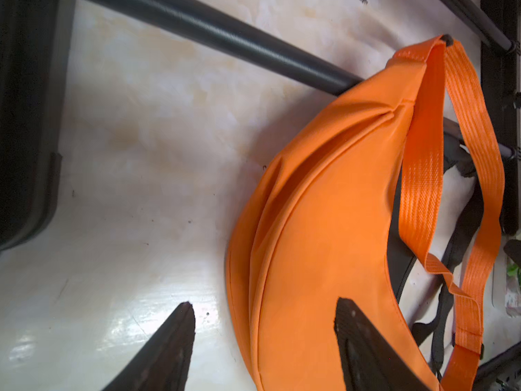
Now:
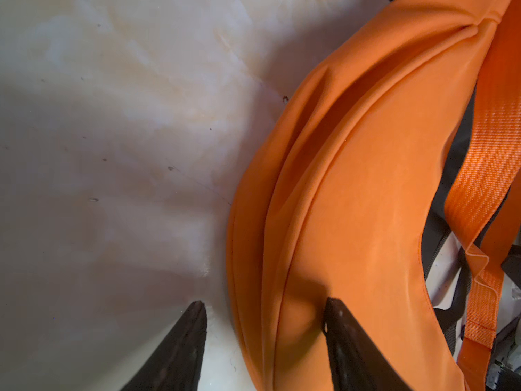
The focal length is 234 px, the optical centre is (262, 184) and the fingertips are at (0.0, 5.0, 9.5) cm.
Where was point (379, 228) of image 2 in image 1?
[332, 255]
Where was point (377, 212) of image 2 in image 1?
[328, 244]
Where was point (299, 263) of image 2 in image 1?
[270, 281]
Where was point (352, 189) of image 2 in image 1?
[305, 230]
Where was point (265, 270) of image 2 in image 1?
[250, 288]
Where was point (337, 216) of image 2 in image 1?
[295, 248]
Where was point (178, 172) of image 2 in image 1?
[194, 223]
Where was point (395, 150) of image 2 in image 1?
[337, 201]
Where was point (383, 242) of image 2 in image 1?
[341, 266]
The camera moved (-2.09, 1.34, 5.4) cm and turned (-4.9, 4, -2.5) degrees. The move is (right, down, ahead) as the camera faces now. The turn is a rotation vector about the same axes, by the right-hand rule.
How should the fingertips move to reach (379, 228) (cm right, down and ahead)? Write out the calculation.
In image 1: (332, 255)
Lens distortion: small
With the camera's turn undone = (332, 255) rotated by (4.9, -4, 2.5) degrees = (311, 235)
Disparity in x = 311 − 379 = -68 px
Pixels from centre = 311 − 262 = 49 px
Depth = (focal length × move right − pixels from centre × move ahead) / disparity = (234 × (-2.09) − 49 × 5.4) / (-68) = (-489.06 − 264.6) / (-68) = -753.66 / (-68) = 11.1 cm
Right of the camera = (x − centre x) × depth / focal length = (379 − 262) × 11.1 / 234 = 5.5 cm
Down from the camera = (y − centre y) × depth / focal length = (228 − 184) × 11.1 / 234 = 2.1 cm
Offset = (right, down, depth) − fingertips = (5.5, 2.1, 11.1) − (0.0, 5.0, 9.5) = (5.5, -2.9, 1.6) cm
Is that point where the fingertips would close? no
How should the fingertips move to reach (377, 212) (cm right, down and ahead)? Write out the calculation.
In image 1: (328, 244)
Lens distortion: small
With the camera's turn undone = (328, 244) rotated by (4.9, -4, 2.5) degrees = (308, 225)
Disparity in x = 308 − 377 = -69 px
Pixels from centre = 308 − 262 = 46 px
Depth = (focal length × move right − pixels from centre × move ahead) / disparity = (234 × (-2.09) − 46 × 5.4) / (-69) = (-489.06 − 248.4) / (-69) = -737.46 / (-69) = 10.7 cm
Right of the camera = (x − centre x) × depth / focal length = (377 − 262) × 10.7 / 234 = 5.3 cm
Down from the camera = (y − centre y) × depth / focal length = (212 − 184) × 10.7 / 234 = 1.3 cm
Offset = (right, down, depth) − fingertips = (5.3, 1.3, 10.7) − (0.0, 5.0, 9.5) = (5.3, -3.7, 1.2) cm
Is that point where the fingertips would close? no
